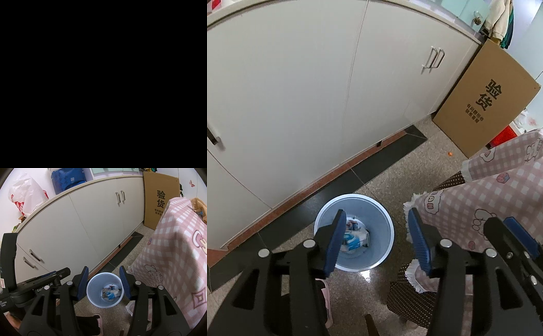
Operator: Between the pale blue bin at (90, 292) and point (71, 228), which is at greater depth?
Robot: The pale blue bin at (90, 292)
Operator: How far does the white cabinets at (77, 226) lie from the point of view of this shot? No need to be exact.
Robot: 46 centimetres
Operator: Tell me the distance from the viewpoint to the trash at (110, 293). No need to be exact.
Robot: 62 centimetres
